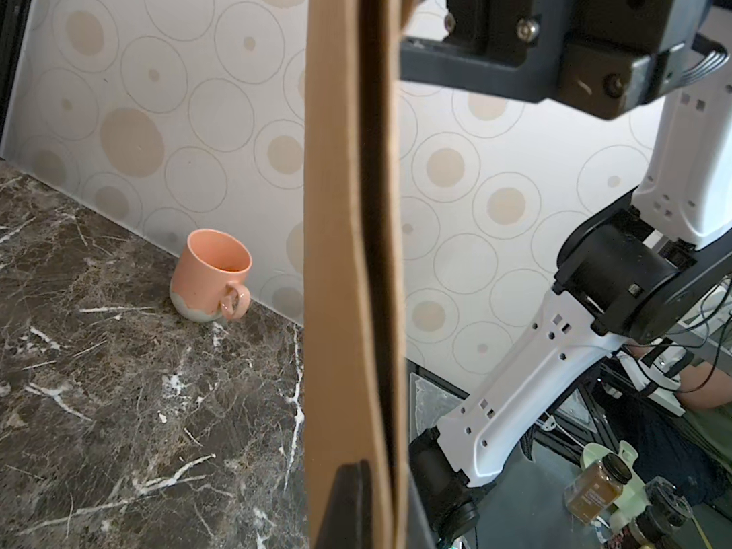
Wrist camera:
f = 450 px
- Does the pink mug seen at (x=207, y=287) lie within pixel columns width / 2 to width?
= no
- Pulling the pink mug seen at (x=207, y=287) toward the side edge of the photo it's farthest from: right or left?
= right
